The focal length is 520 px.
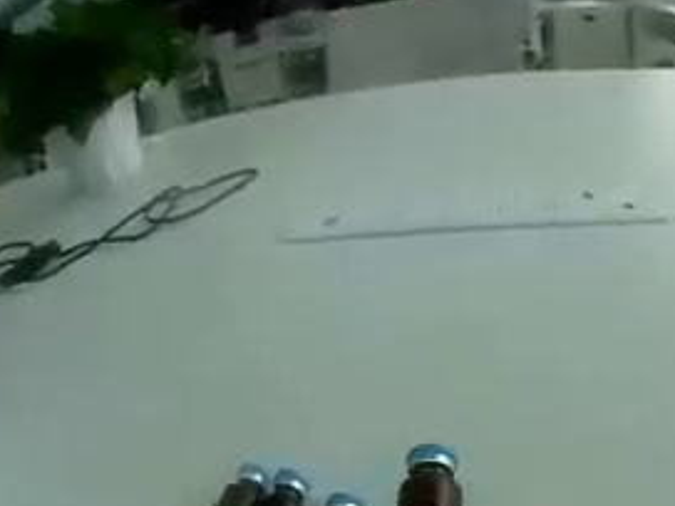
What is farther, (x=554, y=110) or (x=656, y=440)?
(x=554, y=110)

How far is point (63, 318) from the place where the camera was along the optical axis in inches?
16.05

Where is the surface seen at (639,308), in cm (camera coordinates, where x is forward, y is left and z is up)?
(23.8, -15.5, -2.7)

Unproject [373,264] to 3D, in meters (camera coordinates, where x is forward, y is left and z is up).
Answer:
(0.350, -0.024, -0.007)

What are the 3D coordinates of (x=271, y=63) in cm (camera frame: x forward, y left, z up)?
(376.6, 53.4, 142.2)

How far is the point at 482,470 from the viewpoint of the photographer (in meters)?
0.183

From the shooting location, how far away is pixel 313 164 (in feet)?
1.939

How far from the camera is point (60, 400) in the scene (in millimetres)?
301

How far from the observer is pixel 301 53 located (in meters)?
3.652

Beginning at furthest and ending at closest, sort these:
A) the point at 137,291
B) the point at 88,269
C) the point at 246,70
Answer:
the point at 246,70, the point at 88,269, the point at 137,291

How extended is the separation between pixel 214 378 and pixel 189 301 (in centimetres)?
10.3

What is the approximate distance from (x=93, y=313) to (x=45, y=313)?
76 millimetres

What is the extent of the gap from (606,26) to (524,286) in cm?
243.0

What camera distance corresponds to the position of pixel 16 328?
1.389 ft

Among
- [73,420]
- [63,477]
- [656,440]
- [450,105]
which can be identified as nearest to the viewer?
[656,440]

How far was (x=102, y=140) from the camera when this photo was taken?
2.523 feet

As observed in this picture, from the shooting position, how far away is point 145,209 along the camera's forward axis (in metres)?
0.608

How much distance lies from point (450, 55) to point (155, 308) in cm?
97.7

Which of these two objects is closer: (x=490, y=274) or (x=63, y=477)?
(x=63, y=477)

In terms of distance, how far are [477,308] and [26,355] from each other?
350 mm

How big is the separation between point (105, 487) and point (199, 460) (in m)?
0.055

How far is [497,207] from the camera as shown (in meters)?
0.383

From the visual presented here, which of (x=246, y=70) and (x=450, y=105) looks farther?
(x=246, y=70)
